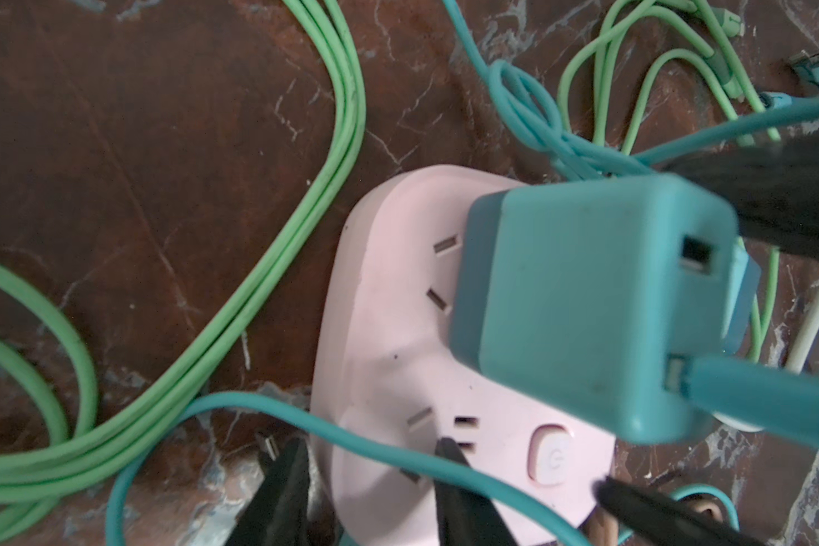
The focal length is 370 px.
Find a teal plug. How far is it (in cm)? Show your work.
Location: (593, 289)
Edge pixels: (575, 415), (607, 180)
Apparent size = √((607 - 575)² + (415 - 180)²) = 237 px
Actual size ≈ 3.7 cm
Depth = focal length · actual size / apparent size = 370 · 3.7 / 237 = 5.8 cm
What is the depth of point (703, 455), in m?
0.187
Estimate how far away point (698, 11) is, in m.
0.174
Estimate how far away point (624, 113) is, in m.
0.165
